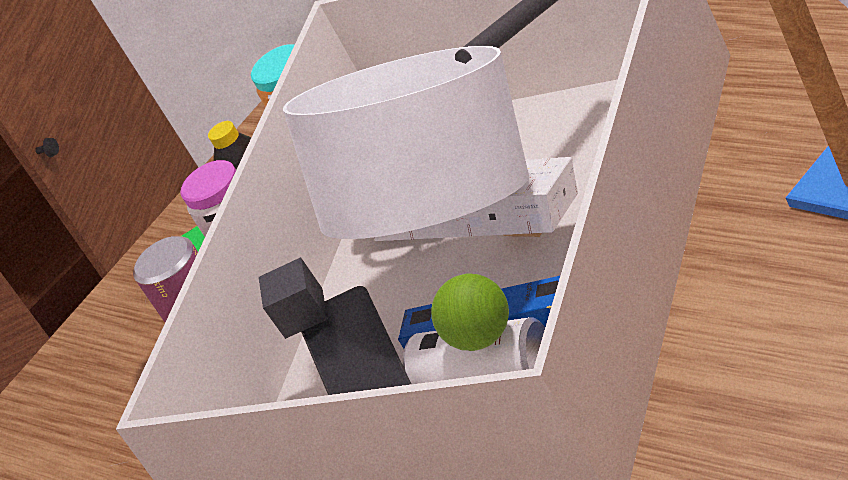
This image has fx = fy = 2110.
[INFO] the surface at (57, 87) depth value: 3.02 metres
[INFO] straight-line distance the phone seen at (354, 346) to the block seen at (292, 298): 0.07 metres
[INFO] the block seen at (292, 298) depth (from camera): 1.90 metres
[INFO] the phone seen at (354, 346) observed depth: 1.90 metres
[INFO] the surface at (272, 52) depth: 2.21 metres
